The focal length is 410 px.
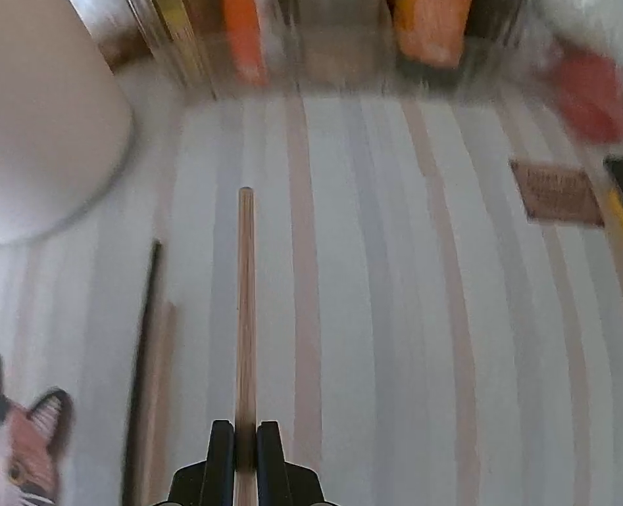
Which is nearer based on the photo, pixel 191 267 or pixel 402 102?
pixel 191 267

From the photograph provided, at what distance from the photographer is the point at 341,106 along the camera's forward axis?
271mm

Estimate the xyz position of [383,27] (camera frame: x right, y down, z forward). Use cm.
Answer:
(5.4, -15.5, 24.4)

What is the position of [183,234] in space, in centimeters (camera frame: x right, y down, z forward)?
(-7.6, -1.3, 23.4)

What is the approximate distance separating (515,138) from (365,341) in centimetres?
19.0

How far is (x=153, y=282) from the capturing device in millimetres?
222

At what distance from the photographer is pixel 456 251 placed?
0.23m

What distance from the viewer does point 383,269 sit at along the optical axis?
22.4cm

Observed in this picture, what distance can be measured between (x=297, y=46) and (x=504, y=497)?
0.986 ft

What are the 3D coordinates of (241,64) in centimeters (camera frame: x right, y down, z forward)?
(-4.3, -13.5, 26.0)

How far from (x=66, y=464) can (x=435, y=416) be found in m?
0.21

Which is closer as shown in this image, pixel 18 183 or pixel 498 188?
pixel 18 183

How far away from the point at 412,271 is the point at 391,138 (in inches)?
3.67

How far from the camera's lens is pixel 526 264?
226mm

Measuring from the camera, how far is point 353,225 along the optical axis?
0.769 feet

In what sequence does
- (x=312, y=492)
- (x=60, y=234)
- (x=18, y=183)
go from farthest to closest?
(x=60, y=234)
(x=18, y=183)
(x=312, y=492)

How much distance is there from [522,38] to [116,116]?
0.958 ft

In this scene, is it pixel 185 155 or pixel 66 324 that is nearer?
pixel 66 324

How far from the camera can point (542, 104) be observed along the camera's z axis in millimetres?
279

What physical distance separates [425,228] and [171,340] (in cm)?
15.9

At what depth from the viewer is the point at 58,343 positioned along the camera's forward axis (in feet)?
0.68

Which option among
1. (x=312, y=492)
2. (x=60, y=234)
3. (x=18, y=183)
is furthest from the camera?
(x=60, y=234)

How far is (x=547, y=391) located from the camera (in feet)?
0.64
